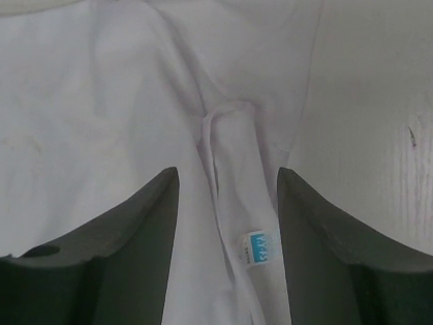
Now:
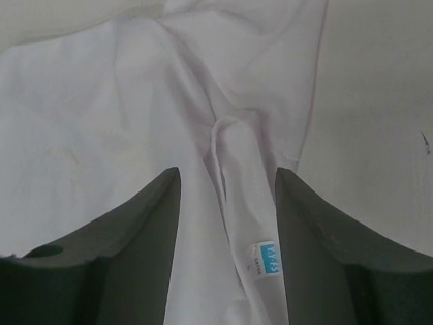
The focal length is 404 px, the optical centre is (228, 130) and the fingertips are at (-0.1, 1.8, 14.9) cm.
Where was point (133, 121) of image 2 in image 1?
[112, 109]
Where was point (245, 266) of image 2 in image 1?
[237, 256]
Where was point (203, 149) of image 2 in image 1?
[196, 140]
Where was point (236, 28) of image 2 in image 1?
[230, 18]
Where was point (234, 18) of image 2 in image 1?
[229, 8]
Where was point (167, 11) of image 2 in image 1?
out of view
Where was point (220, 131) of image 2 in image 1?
[213, 122]
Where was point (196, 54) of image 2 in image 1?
[187, 42]
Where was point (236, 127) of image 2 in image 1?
[230, 118]
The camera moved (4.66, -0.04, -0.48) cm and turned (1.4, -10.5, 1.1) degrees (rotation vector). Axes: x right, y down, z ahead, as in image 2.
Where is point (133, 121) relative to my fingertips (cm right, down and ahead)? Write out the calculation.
Same point in image 1: (112, 109)
Lens distortion: small
Corrected for the turn = (112, 109) rotated by (-1.4, 10.5, -1.1) degrees = (189, 121)
Parallax in x = 189 - 133 = 56 px
Pixels from centre = 189 - 228 = -39 px
Depth = (focal length · move right - pixels from centre · move ahead) / parallax = (404 · 4.66 - (-39) · (-0.48)) / 56 = (1882.64 - 18.72) / 56 = 1863.92 / 56 = 33.3 cm
Right of the camera = (x - centre x) · depth / focal length = (133 - 228) · 33.3 / 404 = -7.8 cm
Down from the camera = (y - centre y) · depth / focal length = (121 - 130) · 33.3 / 404 = -0.7 cm
From the fingertips = (right, down, depth) - fingertips = (-7.8, -0.7, 33.3) - (-0.1, 1.8, 14.9) = (-7.7, -2.5, 18.4) cm
Would closing now pinch that exact spot? no
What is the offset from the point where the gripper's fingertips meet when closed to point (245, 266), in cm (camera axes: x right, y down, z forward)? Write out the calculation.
Same point in image 1: (237, 256)
Lens distortion: small
Corrected for the turn = (237, 256) rotated by (-1.4, 10.5, -1.1) degrees = (315, 269)
Parallax in x = 315 - 245 = 70 px
Pixels from centre = 315 - 228 = 87 px
Depth = (focal length · move right - pixels from centre · move ahead) / parallax = (404 · 4.66 - 87 · (-0.48)) / 70 = (1882.64 - (-41.76)) / 70 = 1924.4 / 70 = 27.5 cm
Right of the camera = (x - centre x) · depth / focal length = (245 - 228) · 27.5 / 404 = 1.2 cm
Down from the camera = (y - centre y) · depth / focal length = (266 - 130) · 27.5 / 404 = 9.3 cm
From the fingertips = (right, down, depth) - fingertips = (1.2, 9.3, 27.5) - (-0.1, 1.8, 14.9) = (1.3, 7.5, 12.6) cm
Would closing now pinch that exact spot? no
